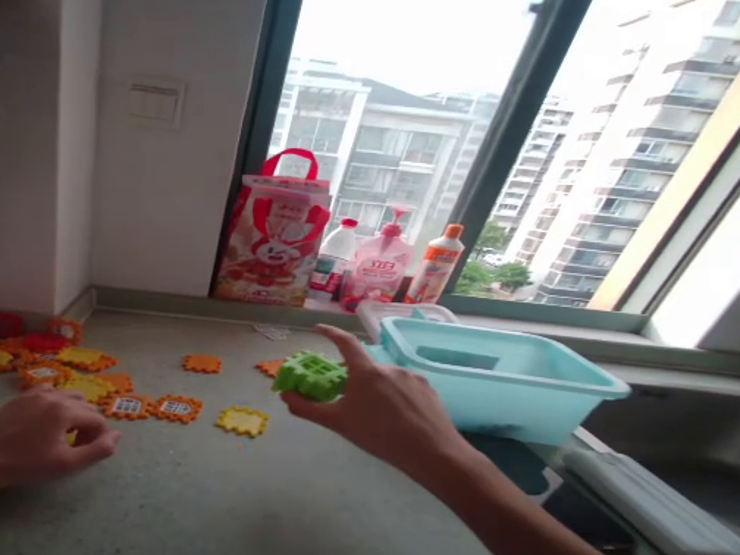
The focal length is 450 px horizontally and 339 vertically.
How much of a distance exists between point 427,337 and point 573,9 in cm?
68.9

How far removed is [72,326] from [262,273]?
1.108ft

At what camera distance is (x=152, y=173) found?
65.0 cm

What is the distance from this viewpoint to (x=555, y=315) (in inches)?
49.14

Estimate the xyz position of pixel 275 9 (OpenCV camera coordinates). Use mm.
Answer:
(-147, -543, 719)

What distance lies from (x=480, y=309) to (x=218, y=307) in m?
0.631

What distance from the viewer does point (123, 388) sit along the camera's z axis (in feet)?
1.559

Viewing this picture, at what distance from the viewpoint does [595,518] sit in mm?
505

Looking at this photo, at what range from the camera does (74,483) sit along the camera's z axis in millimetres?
316

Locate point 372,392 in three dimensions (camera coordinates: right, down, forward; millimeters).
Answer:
(1, 116, 359)

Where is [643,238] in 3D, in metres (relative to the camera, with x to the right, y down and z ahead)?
(0.569, -0.109, 1.291)

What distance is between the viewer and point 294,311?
2.728 ft

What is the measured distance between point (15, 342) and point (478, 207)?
0.841 metres

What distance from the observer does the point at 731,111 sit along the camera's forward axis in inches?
45.42

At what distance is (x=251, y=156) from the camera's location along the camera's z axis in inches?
31.48

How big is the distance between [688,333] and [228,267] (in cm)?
90.7

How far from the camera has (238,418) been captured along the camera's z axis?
0.486 meters

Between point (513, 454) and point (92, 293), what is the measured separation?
0.701 meters
